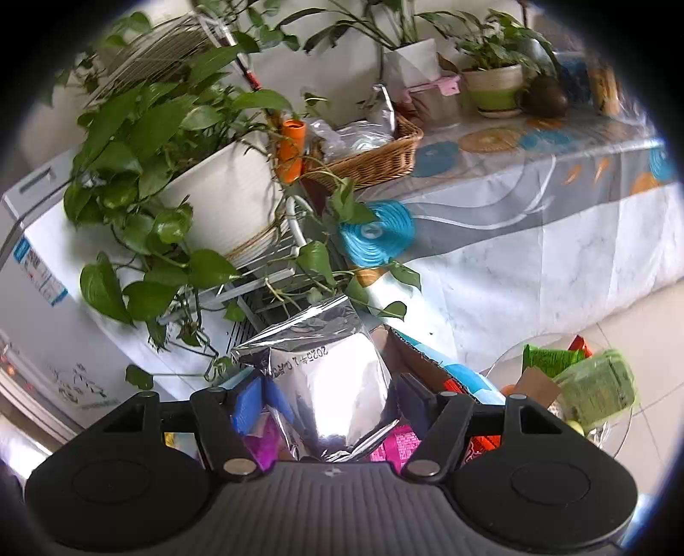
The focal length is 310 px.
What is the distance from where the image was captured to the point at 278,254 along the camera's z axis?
0.391 meters

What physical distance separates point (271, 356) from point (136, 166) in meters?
0.231

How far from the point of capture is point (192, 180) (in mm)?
320

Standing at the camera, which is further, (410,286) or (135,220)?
(410,286)

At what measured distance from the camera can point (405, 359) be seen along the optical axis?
0.349m

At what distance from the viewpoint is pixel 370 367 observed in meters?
0.123

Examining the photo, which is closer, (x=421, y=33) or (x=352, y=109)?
(x=421, y=33)

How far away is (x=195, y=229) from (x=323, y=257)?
0.156 metres

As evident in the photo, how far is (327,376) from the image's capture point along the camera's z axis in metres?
0.119

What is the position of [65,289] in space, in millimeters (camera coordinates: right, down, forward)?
(-363, -4, 322)

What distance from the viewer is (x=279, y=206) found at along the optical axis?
0.410 meters

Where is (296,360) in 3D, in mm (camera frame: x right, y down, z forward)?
(-14, 26, 121)

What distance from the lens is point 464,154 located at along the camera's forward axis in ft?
1.421

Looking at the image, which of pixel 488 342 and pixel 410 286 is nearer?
pixel 410 286

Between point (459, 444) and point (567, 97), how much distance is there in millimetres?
685

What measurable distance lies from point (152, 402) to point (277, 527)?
0.186 ft

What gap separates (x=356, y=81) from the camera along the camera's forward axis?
570mm

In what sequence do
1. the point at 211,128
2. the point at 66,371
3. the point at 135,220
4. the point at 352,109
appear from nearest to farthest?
1. the point at 135,220
2. the point at 211,128
3. the point at 66,371
4. the point at 352,109

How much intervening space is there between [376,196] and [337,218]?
0.068m

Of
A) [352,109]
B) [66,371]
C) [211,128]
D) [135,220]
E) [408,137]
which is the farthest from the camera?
[352,109]

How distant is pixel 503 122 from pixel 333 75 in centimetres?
36.0

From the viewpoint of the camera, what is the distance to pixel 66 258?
0.330 m

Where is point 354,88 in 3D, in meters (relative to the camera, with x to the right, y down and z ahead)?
(0.048, -0.437, 0.579)
